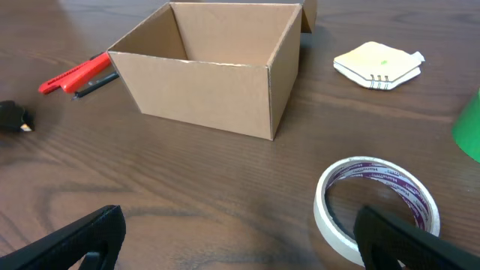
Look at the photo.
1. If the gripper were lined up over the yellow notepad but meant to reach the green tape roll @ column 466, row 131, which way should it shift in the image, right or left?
right
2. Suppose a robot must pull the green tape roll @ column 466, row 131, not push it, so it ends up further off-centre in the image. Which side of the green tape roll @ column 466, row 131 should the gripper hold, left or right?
right
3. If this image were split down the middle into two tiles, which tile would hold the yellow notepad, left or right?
right
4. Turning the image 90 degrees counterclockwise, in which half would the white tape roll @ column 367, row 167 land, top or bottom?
top
